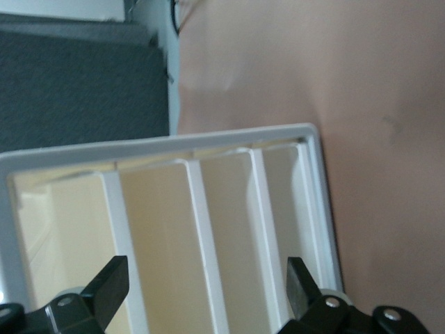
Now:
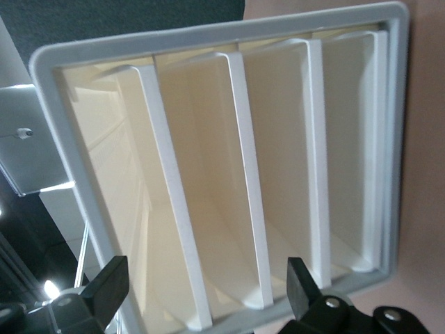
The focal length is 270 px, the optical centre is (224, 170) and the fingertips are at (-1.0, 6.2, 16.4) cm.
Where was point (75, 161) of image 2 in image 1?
[12, 270]
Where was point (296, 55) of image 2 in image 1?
[240, 160]
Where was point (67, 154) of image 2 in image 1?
[4, 264]
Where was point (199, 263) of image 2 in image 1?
out of view
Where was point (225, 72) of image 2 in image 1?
[182, 175]
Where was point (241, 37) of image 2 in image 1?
[198, 146]
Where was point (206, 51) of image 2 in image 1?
[165, 158]
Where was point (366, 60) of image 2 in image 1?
[293, 165]
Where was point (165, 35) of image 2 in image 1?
[131, 144]
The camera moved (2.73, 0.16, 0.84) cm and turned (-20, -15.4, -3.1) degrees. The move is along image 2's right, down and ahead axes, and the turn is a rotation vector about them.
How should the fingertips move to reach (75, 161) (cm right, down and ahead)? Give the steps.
Same point in image 1: (12, 270)
Lens distortion: small
Without the rotation = (12, 270) rotated by (20, 15.4, 3.1) degrees = (117, 157)
Disparity in x = 117 - 75 = 42 px
Pixels from centre = 117 - 224 = -107 px
Depth = (focal length * move right - pixels from centre * move ahead) / disparity = (270 * 2.73 - (-107) * 0.84) / 42 = (737.1 - (-89.88)) / 42 = 826.98 / 42 = 19.7 cm
Right of the camera = (x - centre x) * depth / focal length = (75 - 224) * 19.7 / 270 = -10.9 cm
Down from the camera = (y - centre y) * depth / focal length = (161 - 170) * 19.7 / 270 = -0.7 cm
From the fingertips = (right, down, depth) - fingertips = (-10.9, -0.7, 19.7) - (-1.0, 6.2, 16.4) = (-9.9, -6.9, 3.3) cm
Between the fingers? no
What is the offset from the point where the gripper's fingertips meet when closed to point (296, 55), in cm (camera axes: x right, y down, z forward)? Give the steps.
Same point in image 1: (240, 160)
Lens distortion: small
Without the rotation = (240, 160) rotated by (20, 15.4, 3.1) degrees = (325, 59)
Disparity in x = 325 - 296 = 29 px
Pixels from centre = 325 - 224 = 101 px
Depth = (focal length * move right - pixels from centre * move ahead) / disparity = (270 * 2.73 - 101 * 0.84) / 29 = (737.1 - 84.84) / 29 = 652.26 / 29 = 22.5 cm
Right of the camera = (x - centre x) * depth / focal length = (296 - 224) * 22.5 / 270 = 6.0 cm
Down from the camera = (y - centre y) * depth / focal length = (55 - 170) * 22.5 / 270 = -9.6 cm
From the fingertips = (right, down, depth) - fingertips = (6.0, -9.6, 22.5) - (-1.0, 6.2, 16.4) = (7.0, -15.8, 6.1) cm
Between the fingers? no
